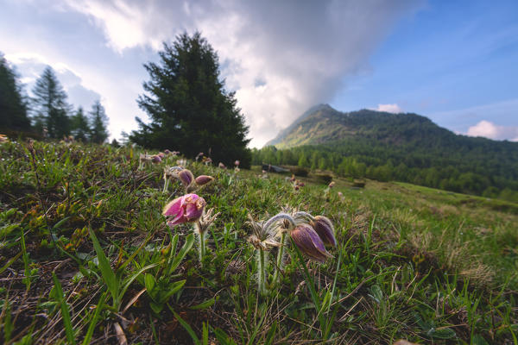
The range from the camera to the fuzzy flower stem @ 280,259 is 0.306 m.
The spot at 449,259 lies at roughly 0.451 m from the camera.
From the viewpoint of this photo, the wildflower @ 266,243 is 0.295 m away.
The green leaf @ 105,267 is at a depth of 0.243 m.
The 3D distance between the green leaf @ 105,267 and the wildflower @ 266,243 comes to 0.188 m.
